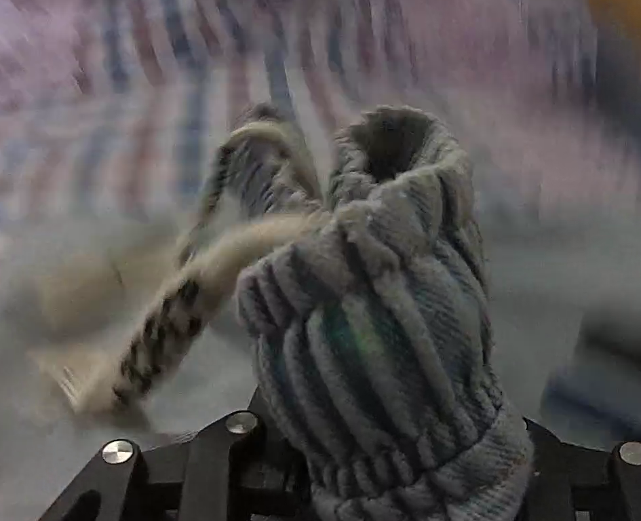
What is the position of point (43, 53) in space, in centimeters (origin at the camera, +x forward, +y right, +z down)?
(43.0, -39.3, -27.0)

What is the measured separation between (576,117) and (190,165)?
65.4cm

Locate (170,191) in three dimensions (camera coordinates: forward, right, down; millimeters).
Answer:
(323, -123, -54)

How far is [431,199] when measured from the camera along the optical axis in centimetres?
7.1

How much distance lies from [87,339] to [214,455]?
0.163m

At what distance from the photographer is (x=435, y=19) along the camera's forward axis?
622 mm

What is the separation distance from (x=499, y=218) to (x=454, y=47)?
407mm

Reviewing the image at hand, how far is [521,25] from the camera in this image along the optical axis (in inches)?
22.14

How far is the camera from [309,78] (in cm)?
52.2

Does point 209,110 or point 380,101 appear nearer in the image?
point 209,110

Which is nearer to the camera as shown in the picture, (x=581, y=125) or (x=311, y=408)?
(x=311, y=408)

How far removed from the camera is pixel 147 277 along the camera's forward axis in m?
0.230

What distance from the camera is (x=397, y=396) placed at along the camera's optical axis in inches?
2.53

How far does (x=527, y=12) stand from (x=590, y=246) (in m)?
0.465

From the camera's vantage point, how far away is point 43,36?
43.6cm

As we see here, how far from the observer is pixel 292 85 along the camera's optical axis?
1.631 feet

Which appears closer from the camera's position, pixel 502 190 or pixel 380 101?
pixel 502 190
